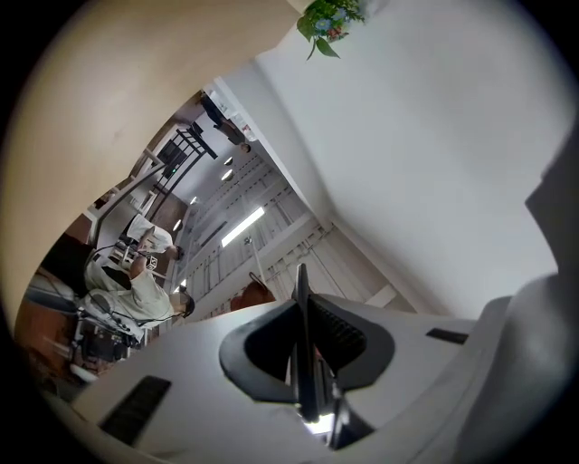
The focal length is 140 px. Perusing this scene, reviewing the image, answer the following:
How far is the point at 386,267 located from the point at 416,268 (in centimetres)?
45.2

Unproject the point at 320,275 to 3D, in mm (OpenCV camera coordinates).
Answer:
(346, 734, 2043)

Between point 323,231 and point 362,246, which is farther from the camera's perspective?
point 323,231

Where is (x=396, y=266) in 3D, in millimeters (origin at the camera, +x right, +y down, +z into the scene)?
(999, 395, 1179)

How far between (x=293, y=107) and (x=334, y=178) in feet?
2.268

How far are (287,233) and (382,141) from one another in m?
2.019

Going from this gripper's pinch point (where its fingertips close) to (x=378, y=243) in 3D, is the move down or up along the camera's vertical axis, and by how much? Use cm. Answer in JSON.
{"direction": "down", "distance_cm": 10.1}

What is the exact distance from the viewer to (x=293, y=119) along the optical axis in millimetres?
943

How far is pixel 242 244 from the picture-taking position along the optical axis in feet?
11.225

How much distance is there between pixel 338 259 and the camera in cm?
202.3

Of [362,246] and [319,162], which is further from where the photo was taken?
[362,246]

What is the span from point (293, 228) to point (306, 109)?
1.809 m

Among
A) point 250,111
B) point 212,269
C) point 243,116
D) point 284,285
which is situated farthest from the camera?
point 212,269

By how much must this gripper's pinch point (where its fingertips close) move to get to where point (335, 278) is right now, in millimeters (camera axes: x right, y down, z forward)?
(533, 694, 1792)

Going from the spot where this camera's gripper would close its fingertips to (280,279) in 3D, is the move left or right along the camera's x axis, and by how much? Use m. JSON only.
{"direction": "left", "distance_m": 0.345}

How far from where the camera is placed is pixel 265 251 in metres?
2.381

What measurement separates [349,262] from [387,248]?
2.751 ft

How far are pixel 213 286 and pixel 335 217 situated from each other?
3.517m

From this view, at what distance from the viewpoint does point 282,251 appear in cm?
249.1

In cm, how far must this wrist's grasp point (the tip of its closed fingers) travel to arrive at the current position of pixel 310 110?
98.3

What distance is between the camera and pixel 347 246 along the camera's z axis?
2.054 metres

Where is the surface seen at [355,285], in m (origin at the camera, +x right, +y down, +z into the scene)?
(0.779, 0.785, 1.713)

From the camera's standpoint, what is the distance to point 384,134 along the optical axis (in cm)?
42.7

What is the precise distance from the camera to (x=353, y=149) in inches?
26.51

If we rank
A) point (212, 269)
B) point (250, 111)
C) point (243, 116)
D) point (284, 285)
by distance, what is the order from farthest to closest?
point (212, 269) > point (284, 285) > point (243, 116) > point (250, 111)

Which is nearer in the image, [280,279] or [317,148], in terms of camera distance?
[317,148]

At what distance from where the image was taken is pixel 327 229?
7.466ft
